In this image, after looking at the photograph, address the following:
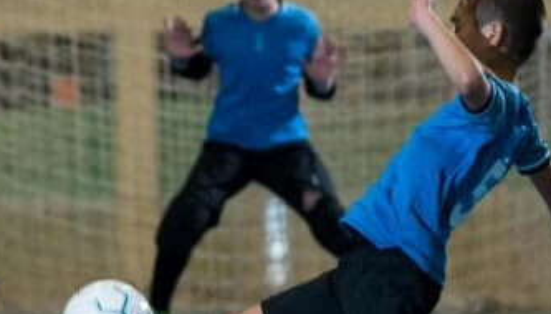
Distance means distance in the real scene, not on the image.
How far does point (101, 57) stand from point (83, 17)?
739mm

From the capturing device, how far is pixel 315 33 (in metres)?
15.5

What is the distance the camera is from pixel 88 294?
10.6 meters

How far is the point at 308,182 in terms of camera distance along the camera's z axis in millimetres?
15241

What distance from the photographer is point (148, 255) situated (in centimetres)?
1994

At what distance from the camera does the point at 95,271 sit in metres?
19.7

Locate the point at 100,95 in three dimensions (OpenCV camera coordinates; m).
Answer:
(-0.94, -0.33, 20.87)

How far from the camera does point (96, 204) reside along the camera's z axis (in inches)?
810

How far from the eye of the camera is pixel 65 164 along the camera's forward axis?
21.6m

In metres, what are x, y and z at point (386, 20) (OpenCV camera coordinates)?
(0.58, -0.72, 20.59)

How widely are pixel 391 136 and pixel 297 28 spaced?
15.1 ft

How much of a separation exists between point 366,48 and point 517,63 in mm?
11232

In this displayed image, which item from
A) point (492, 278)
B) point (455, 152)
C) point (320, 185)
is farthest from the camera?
point (492, 278)

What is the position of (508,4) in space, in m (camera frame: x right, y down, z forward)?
(0.56, -0.37, 9.36)

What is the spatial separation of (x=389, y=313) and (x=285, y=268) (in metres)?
10.6

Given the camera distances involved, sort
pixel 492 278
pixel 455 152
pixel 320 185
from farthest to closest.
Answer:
pixel 492 278 > pixel 320 185 > pixel 455 152

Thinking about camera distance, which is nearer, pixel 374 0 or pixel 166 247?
pixel 166 247

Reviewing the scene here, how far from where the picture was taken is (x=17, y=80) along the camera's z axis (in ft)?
68.3

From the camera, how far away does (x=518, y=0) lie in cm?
936

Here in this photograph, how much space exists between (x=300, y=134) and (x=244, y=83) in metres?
0.30

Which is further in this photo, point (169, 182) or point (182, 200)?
point (169, 182)

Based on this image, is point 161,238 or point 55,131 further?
point 55,131

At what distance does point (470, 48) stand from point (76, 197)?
11.8 m
